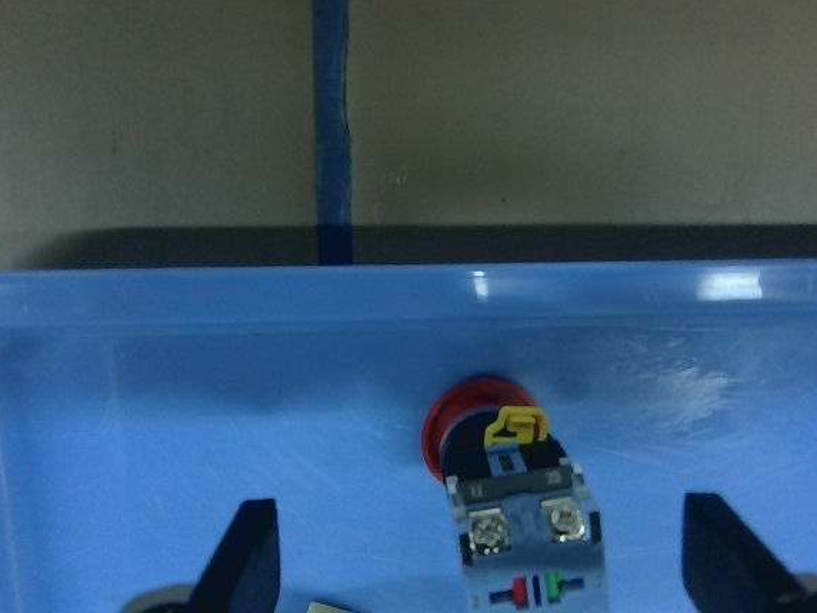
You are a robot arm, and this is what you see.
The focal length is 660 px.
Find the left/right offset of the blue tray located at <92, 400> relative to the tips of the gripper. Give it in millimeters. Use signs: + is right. -111
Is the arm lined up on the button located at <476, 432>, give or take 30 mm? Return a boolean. true
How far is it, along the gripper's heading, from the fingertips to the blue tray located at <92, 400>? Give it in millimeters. 37
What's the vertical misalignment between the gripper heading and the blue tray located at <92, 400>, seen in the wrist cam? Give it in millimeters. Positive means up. 16
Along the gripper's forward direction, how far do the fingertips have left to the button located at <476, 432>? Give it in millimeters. 8
